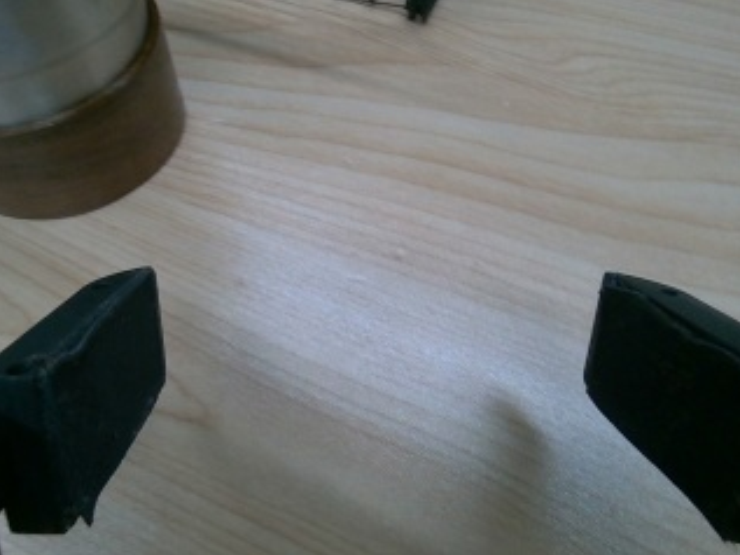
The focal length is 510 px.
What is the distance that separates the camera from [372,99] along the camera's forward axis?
0.528 feet

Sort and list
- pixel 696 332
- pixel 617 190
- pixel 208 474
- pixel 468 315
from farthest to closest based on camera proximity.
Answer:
pixel 617 190 → pixel 468 315 → pixel 208 474 → pixel 696 332

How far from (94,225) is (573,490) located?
131 millimetres

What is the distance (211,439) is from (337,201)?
7.0 centimetres

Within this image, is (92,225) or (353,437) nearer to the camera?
(353,437)

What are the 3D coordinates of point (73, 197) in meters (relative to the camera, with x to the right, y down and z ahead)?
(-0.077, -0.021, 0.125)

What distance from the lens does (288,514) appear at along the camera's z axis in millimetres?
100

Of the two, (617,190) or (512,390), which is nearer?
(512,390)

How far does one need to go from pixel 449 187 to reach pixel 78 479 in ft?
0.378

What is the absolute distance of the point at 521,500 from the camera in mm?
106

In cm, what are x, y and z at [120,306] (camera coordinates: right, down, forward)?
(-3.7, 0.4, 7.2)

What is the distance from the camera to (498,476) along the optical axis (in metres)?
0.108

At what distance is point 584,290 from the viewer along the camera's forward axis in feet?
0.435

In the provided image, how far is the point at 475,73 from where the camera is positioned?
0.171 meters

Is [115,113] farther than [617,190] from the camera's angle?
No

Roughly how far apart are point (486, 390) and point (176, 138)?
0.109 m

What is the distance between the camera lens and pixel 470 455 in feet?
0.359

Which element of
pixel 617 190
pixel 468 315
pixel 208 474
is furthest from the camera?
pixel 617 190

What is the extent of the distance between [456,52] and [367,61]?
1.23 inches

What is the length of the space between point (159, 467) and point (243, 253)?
0.055 m

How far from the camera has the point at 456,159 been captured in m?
0.151

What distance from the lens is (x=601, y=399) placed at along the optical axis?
0.089 meters

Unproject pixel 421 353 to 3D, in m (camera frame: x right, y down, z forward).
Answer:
(0.012, 0.018, 0.120)
